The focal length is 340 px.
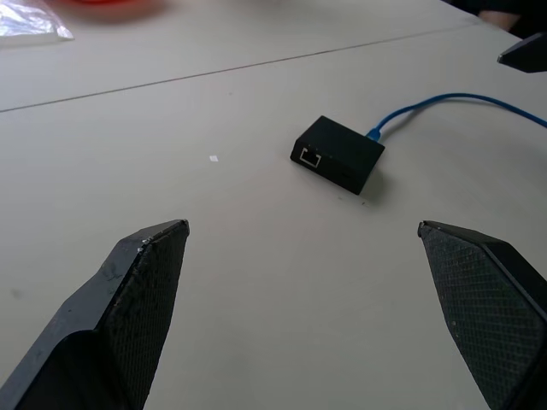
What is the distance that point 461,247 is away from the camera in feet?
0.259

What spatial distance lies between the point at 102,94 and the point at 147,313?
0.261 m

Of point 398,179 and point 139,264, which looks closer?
point 139,264

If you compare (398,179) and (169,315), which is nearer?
(169,315)

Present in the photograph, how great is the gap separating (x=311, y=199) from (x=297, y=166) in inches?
1.36

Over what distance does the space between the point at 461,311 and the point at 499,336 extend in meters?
0.013

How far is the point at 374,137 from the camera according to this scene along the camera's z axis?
289mm

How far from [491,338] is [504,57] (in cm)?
23.5

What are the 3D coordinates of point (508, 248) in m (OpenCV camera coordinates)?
(0.051, 0.009, 0.072)

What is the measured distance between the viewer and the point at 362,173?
0.767 ft

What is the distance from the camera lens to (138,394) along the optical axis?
6.6 centimetres

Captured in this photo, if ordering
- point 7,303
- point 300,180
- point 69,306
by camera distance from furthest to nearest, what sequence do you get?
1. point 300,180
2. point 7,303
3. point 69,306

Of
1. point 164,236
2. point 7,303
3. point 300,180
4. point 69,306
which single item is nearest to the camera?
point 69,306

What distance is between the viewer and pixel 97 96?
271 mm

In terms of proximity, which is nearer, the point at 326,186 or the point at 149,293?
the point at 149,293

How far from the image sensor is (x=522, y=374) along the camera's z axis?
6.0 centimetres

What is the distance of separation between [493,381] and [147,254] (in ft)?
0.249

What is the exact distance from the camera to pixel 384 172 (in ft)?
0.889

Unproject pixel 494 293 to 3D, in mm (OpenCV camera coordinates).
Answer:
(45, 18, 68)

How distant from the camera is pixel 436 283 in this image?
94 millimetres

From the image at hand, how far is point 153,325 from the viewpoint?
7.2 cm

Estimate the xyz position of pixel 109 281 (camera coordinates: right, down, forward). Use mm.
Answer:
(-31, 14, 64)

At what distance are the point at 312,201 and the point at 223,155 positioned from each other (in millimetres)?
74
